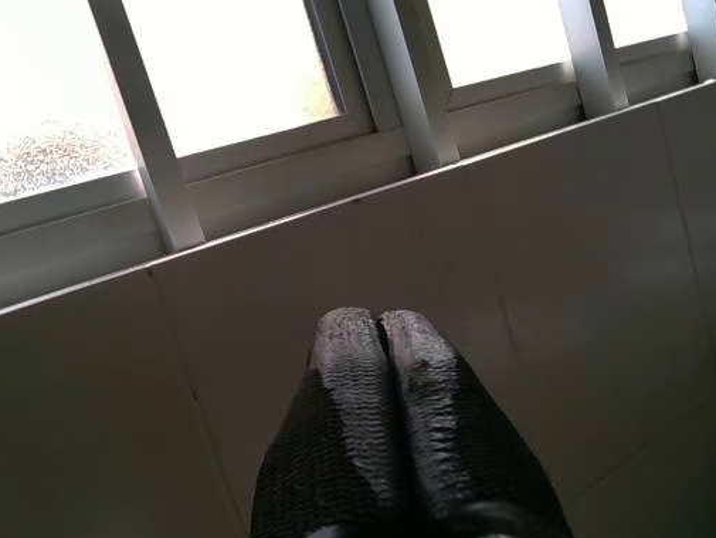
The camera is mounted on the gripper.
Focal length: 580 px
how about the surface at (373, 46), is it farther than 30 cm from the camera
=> Yes
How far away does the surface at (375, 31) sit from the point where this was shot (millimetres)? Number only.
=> 419
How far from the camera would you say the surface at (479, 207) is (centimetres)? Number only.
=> 35.2
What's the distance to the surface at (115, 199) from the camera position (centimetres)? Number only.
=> 33.5
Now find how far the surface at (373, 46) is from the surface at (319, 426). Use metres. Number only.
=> 0.397
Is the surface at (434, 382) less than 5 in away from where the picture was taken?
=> Yes
